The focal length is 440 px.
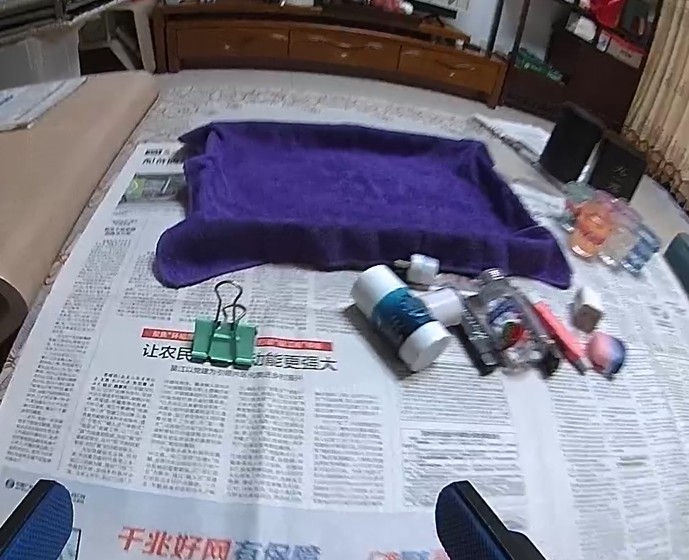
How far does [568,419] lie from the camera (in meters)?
0.290

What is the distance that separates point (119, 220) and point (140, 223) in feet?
0.071

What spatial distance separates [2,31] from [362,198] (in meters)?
1.326

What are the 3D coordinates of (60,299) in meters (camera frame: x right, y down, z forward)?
(-0.215, 0.007, 0.282)

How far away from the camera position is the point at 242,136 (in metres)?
0.461

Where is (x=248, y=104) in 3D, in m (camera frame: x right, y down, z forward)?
(-0.129, -0.266, 0.602)

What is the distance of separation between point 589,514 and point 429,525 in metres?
0.129

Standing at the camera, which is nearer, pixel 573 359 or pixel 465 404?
pixel 465 404

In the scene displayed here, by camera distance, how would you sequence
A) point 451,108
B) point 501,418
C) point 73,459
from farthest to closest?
point 451,108
point 501,418
point 73,459

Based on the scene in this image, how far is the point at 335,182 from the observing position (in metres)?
0.448

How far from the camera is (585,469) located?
26.1cm

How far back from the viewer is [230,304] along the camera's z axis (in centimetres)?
30.7

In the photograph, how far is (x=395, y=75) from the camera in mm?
2091

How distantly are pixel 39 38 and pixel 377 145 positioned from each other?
48.15 inches

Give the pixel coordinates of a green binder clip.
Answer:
(224,333)

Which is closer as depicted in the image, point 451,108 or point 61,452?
point 61,452

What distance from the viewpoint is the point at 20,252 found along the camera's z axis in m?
0.268

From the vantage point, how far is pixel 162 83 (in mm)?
1790
